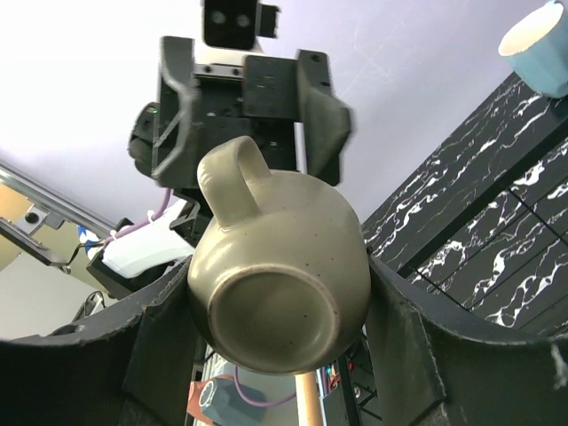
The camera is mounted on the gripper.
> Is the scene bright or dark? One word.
Bright
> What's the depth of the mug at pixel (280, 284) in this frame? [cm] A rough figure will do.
Roughly 10 cm.
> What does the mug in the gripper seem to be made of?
It seems to be made of glazed ceramic.
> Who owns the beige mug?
Can't tell from the photo.
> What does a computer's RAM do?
It temporarily holds the data and programs the computer is using.
